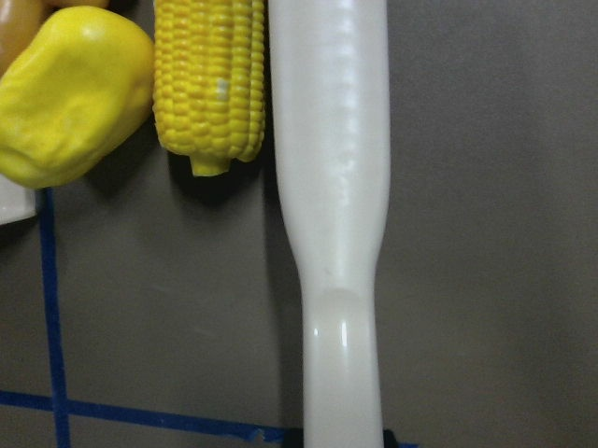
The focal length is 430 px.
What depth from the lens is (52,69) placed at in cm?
18.8

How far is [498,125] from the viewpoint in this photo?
200mm

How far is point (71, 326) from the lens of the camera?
0.826 feet

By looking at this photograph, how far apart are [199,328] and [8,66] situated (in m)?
0.158

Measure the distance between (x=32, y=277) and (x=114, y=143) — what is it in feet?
0.342

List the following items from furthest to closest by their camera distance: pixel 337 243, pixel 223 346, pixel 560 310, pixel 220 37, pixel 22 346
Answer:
pixel 22 346, pixel 223 346, pixel 560 310, pixel 220 37, pixel 337 243

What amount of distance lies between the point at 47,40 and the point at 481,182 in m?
0.205

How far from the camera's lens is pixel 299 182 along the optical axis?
0.145 metres

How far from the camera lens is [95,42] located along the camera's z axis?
18.8 centimetres

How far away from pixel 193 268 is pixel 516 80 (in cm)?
18.4

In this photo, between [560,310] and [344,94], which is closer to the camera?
[344,94]

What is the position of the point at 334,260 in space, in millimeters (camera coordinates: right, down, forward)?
(11, 12, 140)

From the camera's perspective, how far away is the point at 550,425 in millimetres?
217

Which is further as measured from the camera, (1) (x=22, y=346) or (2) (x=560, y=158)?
(1) (x=22, y=346)

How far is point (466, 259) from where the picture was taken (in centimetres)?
21.2

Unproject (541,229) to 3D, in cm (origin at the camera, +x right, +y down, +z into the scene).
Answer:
(11.4, 0.3, 20.5)

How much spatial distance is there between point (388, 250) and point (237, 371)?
0.349 ft

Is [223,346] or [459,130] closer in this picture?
[459,130]

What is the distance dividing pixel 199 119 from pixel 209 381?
0.475 feet

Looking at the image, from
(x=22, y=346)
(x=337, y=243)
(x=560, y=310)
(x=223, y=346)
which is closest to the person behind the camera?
(x=337, y=243)

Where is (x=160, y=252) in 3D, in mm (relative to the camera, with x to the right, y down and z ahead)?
(-76, 16, 236)

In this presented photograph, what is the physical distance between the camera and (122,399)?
254mm

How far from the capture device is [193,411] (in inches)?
9.73
